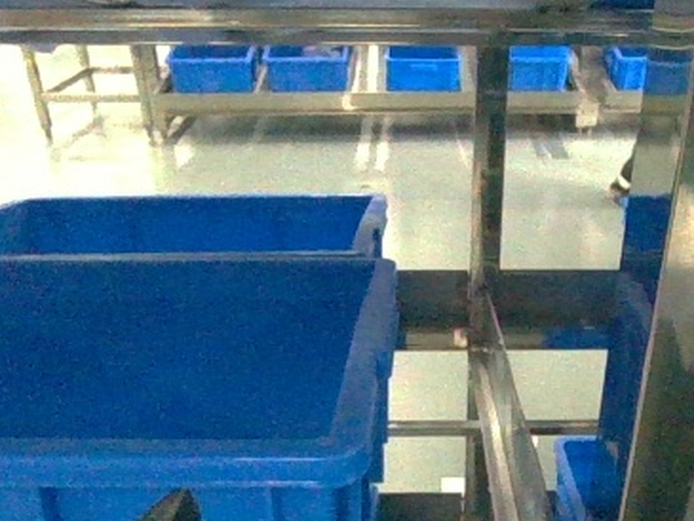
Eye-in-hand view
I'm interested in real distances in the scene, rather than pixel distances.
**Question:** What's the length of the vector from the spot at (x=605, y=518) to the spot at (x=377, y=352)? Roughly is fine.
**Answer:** Approximately 0.19m

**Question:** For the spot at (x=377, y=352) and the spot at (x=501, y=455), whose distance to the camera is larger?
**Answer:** The spot at (x=501, y=455)

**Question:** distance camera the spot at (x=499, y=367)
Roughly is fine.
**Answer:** Approximately 0.79m

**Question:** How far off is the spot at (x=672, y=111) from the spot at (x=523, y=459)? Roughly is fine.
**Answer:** Approximately 0.48m

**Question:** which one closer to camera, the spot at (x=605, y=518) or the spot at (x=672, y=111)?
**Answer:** The spot at (x=672, y=111)

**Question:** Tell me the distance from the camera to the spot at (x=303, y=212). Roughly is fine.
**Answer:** Approximately 0.97m

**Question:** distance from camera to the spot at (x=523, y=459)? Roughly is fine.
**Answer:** Approximately 0.61m

